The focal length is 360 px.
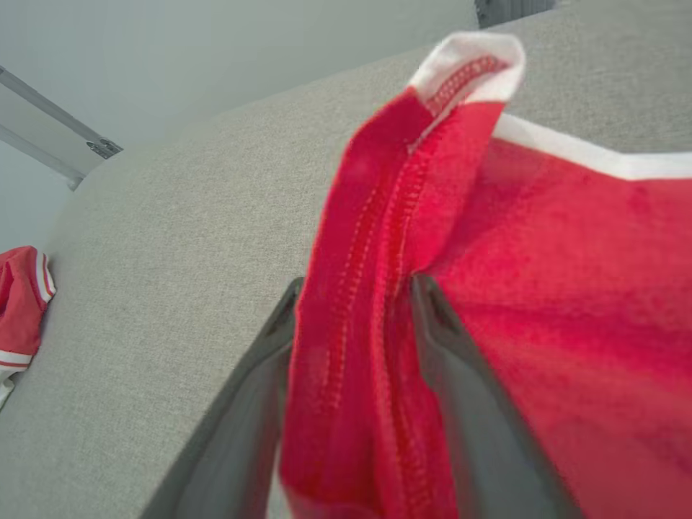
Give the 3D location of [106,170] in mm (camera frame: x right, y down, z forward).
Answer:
(-327, -122, 480)

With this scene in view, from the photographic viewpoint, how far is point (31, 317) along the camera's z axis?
35.3cm

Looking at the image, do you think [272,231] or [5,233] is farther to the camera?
[5,233]

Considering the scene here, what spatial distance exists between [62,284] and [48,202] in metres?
0.646

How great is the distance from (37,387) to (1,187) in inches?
28.12

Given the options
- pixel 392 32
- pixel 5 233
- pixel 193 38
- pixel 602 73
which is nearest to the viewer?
pixel 602 73

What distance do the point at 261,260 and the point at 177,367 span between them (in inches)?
3.62

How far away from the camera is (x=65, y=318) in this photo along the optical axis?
1.139 ft

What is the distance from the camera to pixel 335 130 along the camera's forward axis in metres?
0.273

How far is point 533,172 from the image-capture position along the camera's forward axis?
0.175 m

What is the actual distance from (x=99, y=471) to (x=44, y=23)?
0.799 metres

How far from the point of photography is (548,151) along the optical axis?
0.180 meters

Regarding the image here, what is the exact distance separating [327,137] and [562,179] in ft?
0.555

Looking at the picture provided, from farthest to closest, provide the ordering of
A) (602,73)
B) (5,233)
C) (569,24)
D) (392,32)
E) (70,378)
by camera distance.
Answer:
(5,233)
(392,32)
(70,378)
(569,24)
(602,73)

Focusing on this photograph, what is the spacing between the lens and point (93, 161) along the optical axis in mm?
929

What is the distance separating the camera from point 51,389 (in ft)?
1.022

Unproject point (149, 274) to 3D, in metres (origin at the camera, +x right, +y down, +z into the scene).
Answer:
(-0.166, 0.013, 0.300)

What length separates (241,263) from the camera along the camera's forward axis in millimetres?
251

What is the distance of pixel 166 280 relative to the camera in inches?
11.25

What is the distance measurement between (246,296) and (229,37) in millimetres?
562

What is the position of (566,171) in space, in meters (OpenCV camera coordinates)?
(0.106, -0.043, 0.169)

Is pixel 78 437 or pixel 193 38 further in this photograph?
pixel 193 38

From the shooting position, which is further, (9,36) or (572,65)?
(9,36)
